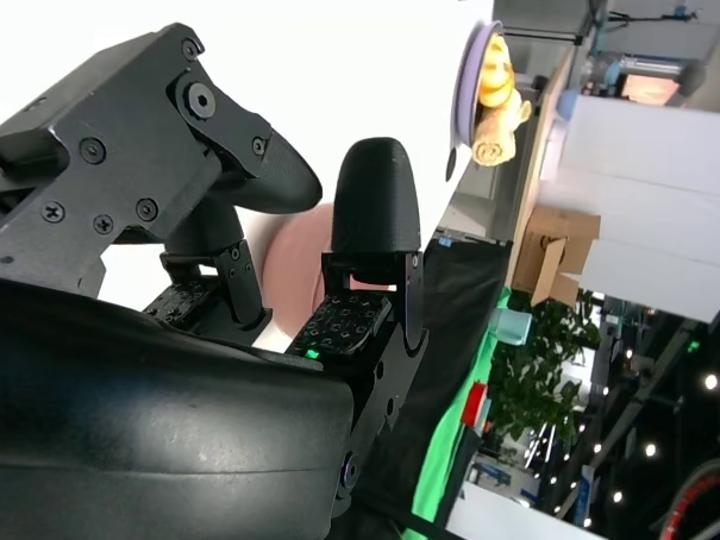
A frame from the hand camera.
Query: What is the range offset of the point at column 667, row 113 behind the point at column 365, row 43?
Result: 1.40 meters
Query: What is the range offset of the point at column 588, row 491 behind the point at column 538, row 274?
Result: 2.98 meters
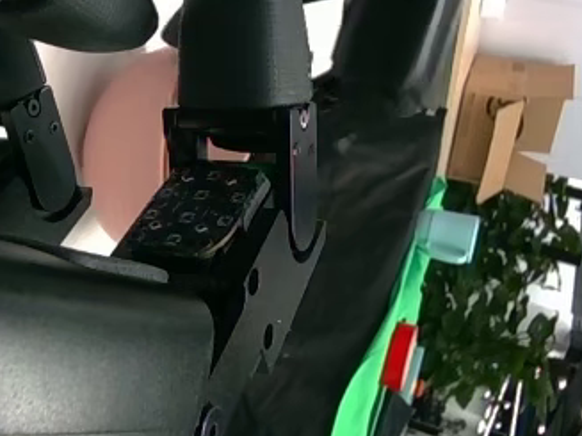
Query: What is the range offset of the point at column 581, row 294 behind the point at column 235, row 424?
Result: 4.61 meters
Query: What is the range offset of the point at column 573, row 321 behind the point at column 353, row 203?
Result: 4.60 meters
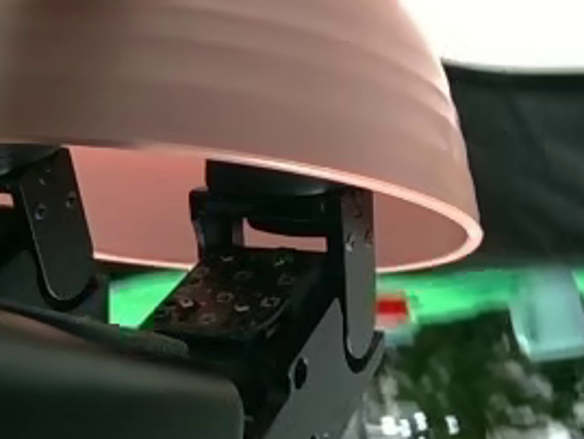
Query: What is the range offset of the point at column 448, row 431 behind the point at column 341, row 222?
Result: 3.87 meters
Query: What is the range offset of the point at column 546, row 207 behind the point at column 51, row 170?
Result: 0.81 meters
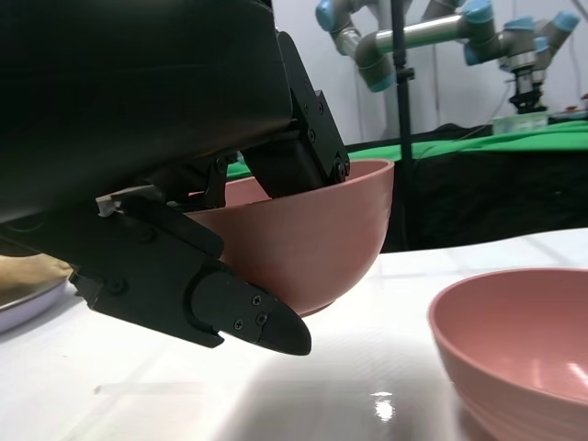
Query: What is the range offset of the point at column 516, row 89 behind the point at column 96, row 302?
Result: 1.04 meters
